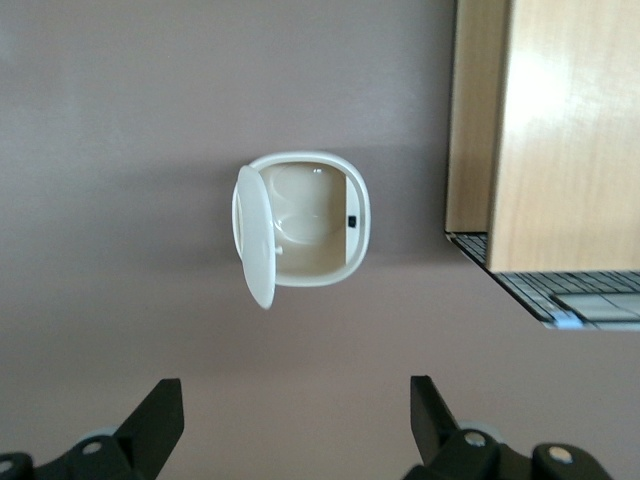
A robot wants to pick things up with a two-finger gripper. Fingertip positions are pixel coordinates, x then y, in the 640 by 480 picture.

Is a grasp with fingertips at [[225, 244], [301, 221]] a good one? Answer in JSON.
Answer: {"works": true}

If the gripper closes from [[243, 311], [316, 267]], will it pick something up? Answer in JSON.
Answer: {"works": false, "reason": "off_balance"}

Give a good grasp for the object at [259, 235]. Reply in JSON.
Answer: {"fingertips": [[219, 253], [303, 233]]}

